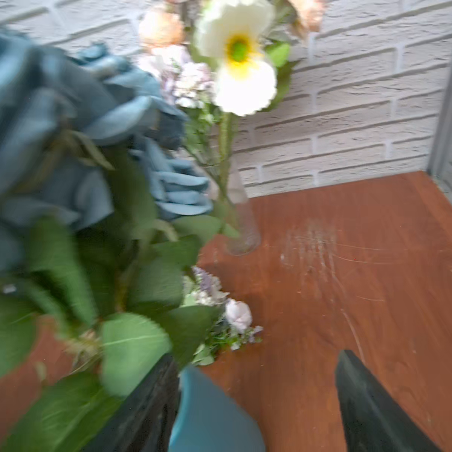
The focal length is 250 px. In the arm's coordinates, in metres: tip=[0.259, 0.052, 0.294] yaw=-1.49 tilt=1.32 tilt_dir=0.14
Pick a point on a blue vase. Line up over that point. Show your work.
Blue vase: at (211, 414)
Where the gripper would land: below the image
Offset right in the image ≈ -0.060 m
Offset up in the image ≈ 0.016 m
Image right, in the arm's axes = (cos(yaw), sin(yaw)) = (cos(-1.49), sin(-1.49)) = (0.081, -0.997)
Image up, in the arm's axes = (-sin(yaw), cos(yaw)) = (0.997, 0.081)
Move = offset right * image right + offset up * image up = -0.060 * (0.081, -0.997) + 0.016 * (0.997, 0.081) = (0.011, 0.061) m
Goal = tip + move = (0.259, 0.052) + (0.011, 0.061) = (0.270, 0.113) m
Length of the move = sqrt(0.011^2 + 0.061^2) = 0.062 m
Lined up to begin with (within 0.02 m)? 0.062 >= 0.02, so no
